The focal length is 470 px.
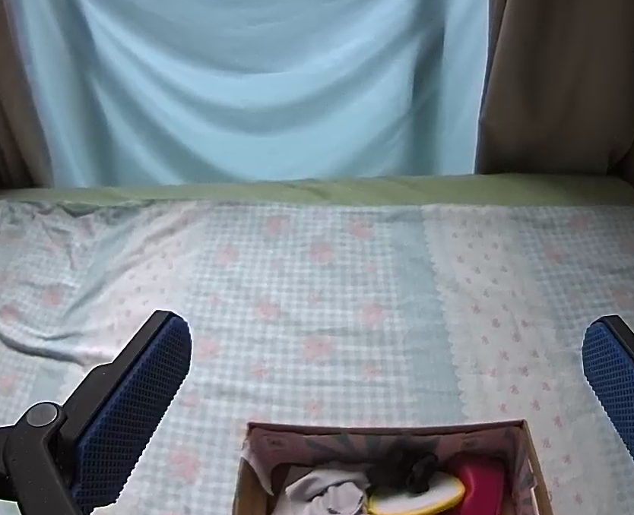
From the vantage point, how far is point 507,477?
50.7 cm

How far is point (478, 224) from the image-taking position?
86.3cm

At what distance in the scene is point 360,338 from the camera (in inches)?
27.80

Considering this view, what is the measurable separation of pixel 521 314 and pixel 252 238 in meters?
0.503

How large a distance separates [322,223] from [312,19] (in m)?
0.491

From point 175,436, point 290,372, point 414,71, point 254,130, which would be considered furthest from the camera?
point 254,130

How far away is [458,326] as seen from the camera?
0.701 metres

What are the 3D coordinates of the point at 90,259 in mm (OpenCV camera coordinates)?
(-457, 19, 866)

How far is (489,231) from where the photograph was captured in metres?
0.845

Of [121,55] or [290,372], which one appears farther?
[121,55]

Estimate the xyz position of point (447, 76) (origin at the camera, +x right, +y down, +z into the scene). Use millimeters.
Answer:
(320, -449, 1068)

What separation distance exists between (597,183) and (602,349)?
103.5 cm

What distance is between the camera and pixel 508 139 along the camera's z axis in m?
0.961

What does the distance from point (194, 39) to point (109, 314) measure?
68.2 centimetres

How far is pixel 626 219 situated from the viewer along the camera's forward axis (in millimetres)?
822

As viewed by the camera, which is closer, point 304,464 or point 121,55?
point 304,464

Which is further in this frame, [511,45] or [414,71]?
[414,71]

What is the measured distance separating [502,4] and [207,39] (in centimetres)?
69.1

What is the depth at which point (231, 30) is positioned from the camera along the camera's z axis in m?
1.009

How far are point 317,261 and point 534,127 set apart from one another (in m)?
0.556

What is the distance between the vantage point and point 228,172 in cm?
127.3

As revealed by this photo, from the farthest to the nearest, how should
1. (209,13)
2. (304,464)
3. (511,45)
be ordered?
1. (209,13)
2. (511,45)
3. (304,464)

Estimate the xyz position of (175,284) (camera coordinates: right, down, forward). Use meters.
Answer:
(-0.253, 0.053, 0.812)
